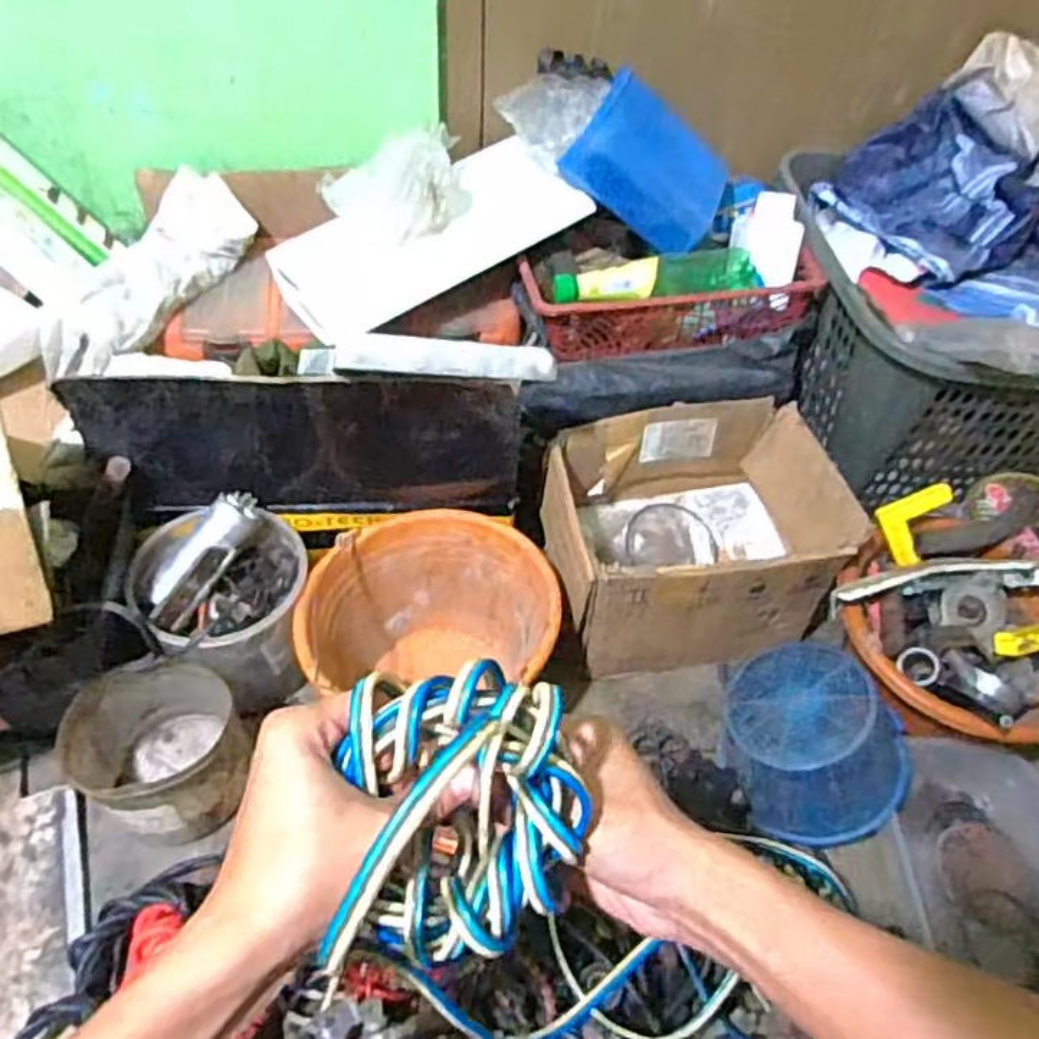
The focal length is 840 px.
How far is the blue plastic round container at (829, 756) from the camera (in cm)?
83.4
